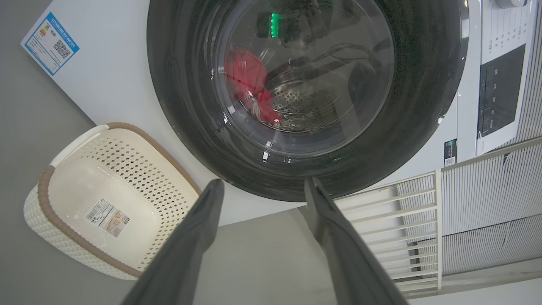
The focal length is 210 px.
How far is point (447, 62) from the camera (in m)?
0.27
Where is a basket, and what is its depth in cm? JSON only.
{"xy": [111, 198], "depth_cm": 43.1}
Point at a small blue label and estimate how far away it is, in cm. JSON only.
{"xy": [51, 45], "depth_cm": 35.6}
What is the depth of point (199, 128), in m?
0.38
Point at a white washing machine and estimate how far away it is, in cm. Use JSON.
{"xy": [354, 92], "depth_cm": 38.2}
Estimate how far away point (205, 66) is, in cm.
33.5
